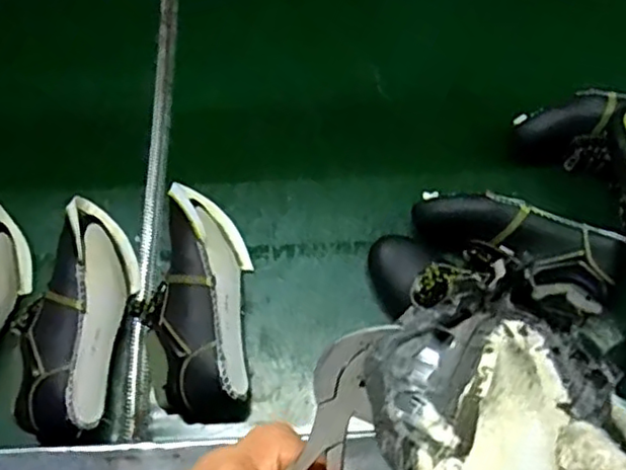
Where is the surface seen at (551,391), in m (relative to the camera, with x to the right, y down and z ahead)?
(0.108, 0.071, 0.303)

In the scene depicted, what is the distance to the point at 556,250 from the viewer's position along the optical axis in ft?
2.75

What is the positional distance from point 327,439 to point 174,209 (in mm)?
590

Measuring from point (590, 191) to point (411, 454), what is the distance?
30.35 inches

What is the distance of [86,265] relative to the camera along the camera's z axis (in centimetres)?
82.9

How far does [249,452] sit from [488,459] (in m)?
0.12

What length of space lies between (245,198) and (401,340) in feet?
2.19

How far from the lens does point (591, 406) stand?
305mm

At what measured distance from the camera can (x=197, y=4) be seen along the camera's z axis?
3.520 feet

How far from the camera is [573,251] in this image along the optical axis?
83.7 centimetres

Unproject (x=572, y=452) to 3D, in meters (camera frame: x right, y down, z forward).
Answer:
(0.110, 0.092, 0.284)

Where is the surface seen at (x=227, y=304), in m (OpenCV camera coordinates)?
(-0.107, 0.087, 0.838)

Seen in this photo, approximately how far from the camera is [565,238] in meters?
0.84

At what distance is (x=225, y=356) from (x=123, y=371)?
165 mm

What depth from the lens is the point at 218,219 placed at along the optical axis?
92.2cm

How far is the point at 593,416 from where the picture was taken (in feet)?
0.99

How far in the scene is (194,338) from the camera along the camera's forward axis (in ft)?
2.63

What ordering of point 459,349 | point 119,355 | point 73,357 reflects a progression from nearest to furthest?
1. point 459,349
2. point 73,357
3. point 119,355

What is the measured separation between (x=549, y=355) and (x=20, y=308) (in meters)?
0.75

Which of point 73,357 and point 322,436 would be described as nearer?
point 322,436

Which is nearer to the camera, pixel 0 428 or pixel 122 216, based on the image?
pixel 0 428

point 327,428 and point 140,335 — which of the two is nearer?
point 327,428

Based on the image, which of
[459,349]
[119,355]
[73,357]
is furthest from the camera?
[119,355]
